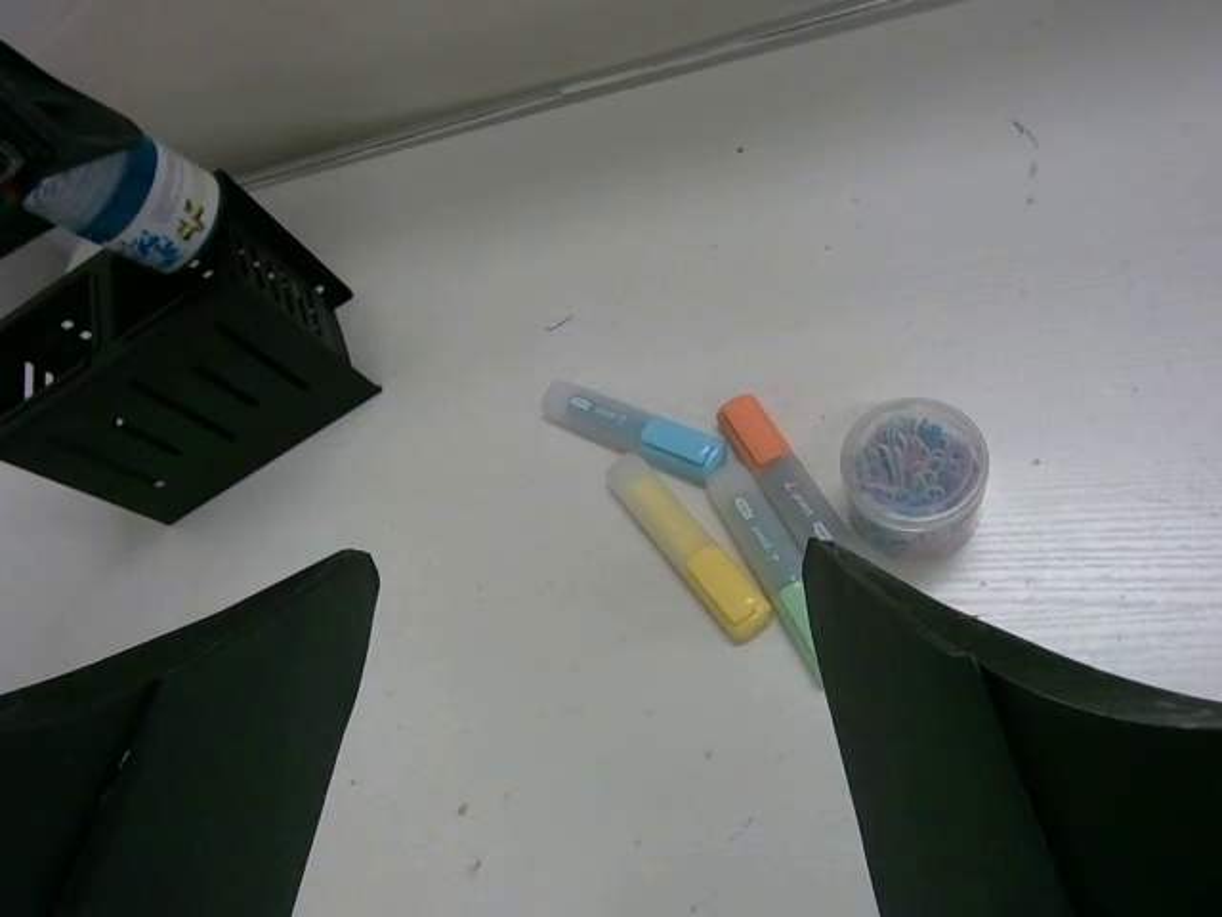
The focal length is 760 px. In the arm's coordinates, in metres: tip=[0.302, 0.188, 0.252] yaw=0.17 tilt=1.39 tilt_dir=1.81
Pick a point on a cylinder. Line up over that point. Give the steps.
Cylinder: at (125, 197)
Going straight down, the gripper lands at: (789, 736)
Error right in the image ≈ -0.257 m
Error up in the image ≈ 0.233 m
Image right, in the arm's axes = (cos(yaw), sin(yaw)) = (cos(0.17), sin(0.17)) = (0.986, 0.169)
Image up, in the arm's axes = (-sin(yaw), cos(yaw)) = (-0.169, 0.986)
Move = error right * image right + error up * image up = -0.257 * (0.986, 0.169) + 0.233 * (-0.169, 0.986) = (-0.293, 0.186) m
Goal = tip + move = (0.302, 0.188) + (-0.293, 0.186) = (0.009, 0.374) m
Distance to move = sqrt((-0.293)^2 + 0.186^2) = 0.347 m
Lined up before moving (within 0.02 m)? 0.347 >= 0.02, so no
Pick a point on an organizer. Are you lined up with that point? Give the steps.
Organizer: at (182, 392)
Going straight down, the gripper lands at: (789, 736)
Error right in the image ≈ -0.320 m
Error up in the image ≈ 0.199 m
Image right, in the arm's axes = (cos(yaw), sin(yaw)) = (cos(0.17), sin(0.17)) = (0.986, 0.169)
Image up, in the arm's axes = (-sin(yaw), cos(yaw)) = (-0.169, 0.986)
Move = error right * image right + error up * image up = -0.320 * (0.986, 0.169) + 0.199 * (-0.169, 0.986) = (-0.349, 0.142) m
Goal = tip + move = (0.302, 0.188) + (-0.349, 0.142) = (-0.047, 0.330) m
Distance to move = sqrt((-0.349)^2 + 0.142^2) = 0.377 m
Lined up (within 0.02 m)? 0.377 >= 0.02, so no
